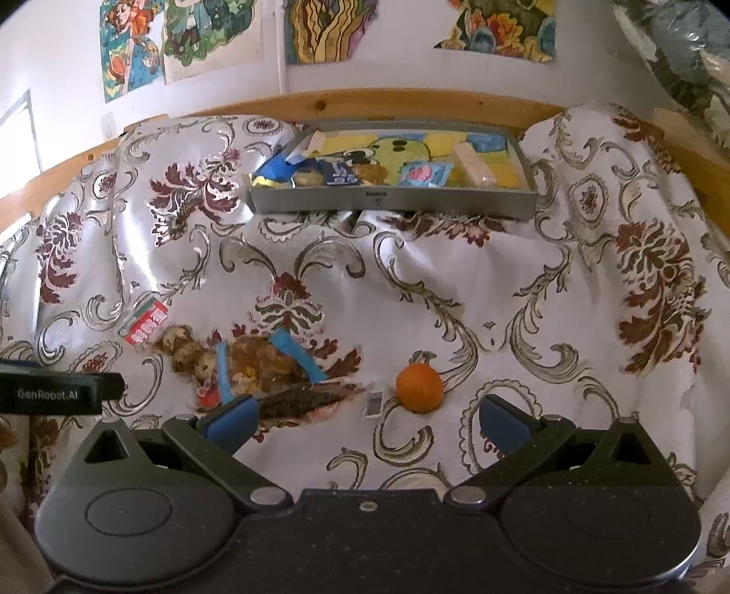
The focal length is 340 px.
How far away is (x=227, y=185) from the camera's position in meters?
0.419

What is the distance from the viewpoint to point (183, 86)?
56.3 cm

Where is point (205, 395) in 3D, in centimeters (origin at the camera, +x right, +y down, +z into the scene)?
(-13.8, 6.8, 26.1)

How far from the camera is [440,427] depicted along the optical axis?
22.9cm

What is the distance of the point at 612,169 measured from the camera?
298 mm

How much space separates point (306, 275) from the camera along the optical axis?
32.1 cm

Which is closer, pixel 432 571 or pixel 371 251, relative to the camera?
pixel 432 571

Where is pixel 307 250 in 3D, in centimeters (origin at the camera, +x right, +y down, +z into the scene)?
(-5.7, -6.0, 31.0)

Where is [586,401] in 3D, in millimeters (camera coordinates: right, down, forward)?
(166, 66, 217)

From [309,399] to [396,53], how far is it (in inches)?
24.31

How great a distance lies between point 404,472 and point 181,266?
0.322 metres

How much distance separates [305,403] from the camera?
250 mm

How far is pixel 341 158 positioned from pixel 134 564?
1.762 feet

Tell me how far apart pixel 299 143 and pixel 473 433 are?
0.512 m

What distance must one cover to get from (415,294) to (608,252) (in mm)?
211

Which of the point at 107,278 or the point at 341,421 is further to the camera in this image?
the point at 107,278

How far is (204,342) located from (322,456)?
16.9 cm

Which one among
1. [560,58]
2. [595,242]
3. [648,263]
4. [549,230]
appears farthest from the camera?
[560,58]

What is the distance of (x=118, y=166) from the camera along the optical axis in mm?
385

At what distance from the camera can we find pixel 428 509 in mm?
52

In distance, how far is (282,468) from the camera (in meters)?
0.207

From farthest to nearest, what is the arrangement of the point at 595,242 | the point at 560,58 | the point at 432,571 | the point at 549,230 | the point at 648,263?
1. the point at 560,58
2. the point at 549,230
3. the point at 595,242
4. the point at 648,263
5. the point at 432,571

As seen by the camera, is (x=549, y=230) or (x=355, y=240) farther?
(x=549, y=230)
